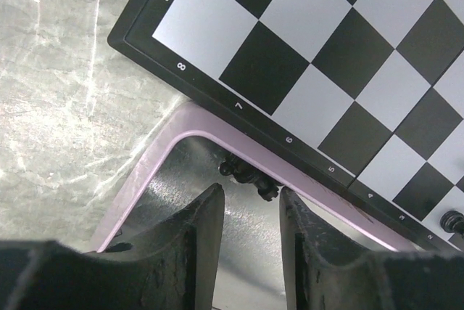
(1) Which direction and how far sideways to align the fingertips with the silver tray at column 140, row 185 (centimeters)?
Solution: Left by 4.3 centimeters.
